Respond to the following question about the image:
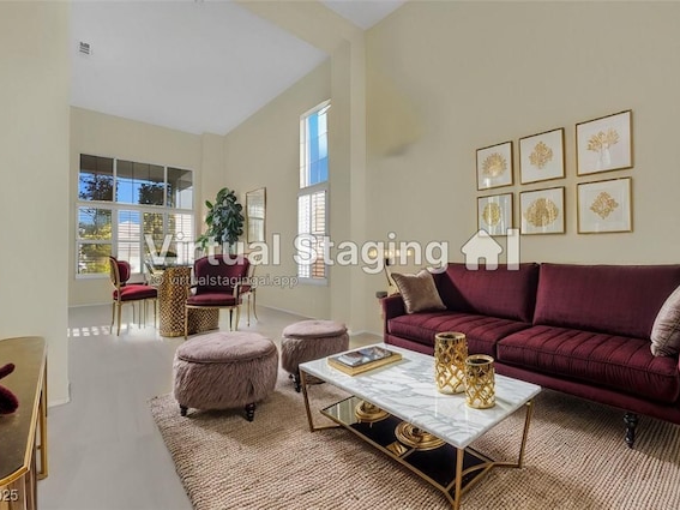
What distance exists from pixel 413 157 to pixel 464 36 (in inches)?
49.5

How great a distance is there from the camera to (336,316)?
445 cm

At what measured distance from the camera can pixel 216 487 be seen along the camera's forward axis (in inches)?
57.4

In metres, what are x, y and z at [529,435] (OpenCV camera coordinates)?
(1.07, 1.02, 1.90)

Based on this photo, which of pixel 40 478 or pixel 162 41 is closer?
pixel 40 478

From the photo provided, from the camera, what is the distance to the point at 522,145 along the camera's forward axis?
2.99m

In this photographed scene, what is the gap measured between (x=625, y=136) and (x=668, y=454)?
2.06 metres

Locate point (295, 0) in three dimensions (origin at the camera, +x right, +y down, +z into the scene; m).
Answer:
(-0.49, -2.80, 3.65)

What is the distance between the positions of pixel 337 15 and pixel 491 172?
272 centimetres

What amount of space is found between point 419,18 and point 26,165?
3.95 m

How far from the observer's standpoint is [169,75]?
5.03 metres

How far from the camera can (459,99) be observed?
3.43 meters

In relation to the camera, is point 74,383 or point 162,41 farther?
point 162,41

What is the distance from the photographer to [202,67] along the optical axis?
4.87 meters

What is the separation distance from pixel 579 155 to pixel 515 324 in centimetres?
143

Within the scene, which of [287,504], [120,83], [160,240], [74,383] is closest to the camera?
[287,504]

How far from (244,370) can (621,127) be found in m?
3.15

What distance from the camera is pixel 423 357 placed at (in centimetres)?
207

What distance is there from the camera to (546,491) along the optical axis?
1.46m

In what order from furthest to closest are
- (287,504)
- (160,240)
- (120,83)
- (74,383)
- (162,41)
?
(160,240) > (120,83) > (162,41) > (74,383) > (287,504)

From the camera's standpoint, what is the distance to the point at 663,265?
2226 mm

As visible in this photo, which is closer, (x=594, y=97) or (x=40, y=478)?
(x=40, y=478)

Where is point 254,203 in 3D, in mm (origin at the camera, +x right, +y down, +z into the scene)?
(-1717, -1033, 6623)
